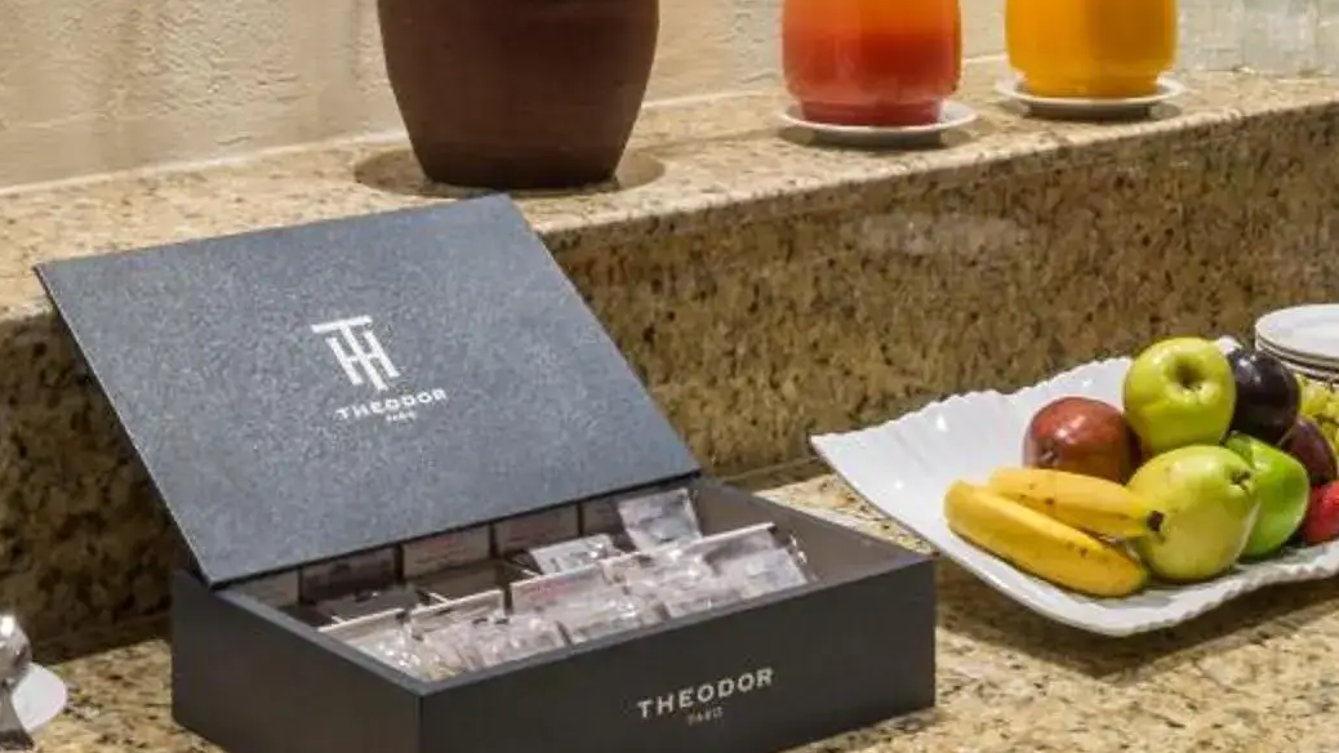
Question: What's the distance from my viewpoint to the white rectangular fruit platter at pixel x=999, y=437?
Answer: About 222.0 cm.

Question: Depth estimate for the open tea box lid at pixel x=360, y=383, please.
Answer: 194.1 cm, roughly.

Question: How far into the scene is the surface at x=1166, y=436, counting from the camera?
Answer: Estimated at 209.3 cm.

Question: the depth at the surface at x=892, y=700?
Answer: The camera is 186.7 cm from the surface at x=892, y=700.

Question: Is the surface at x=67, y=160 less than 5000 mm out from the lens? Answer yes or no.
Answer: yes

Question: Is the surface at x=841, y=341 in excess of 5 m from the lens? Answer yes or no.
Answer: no

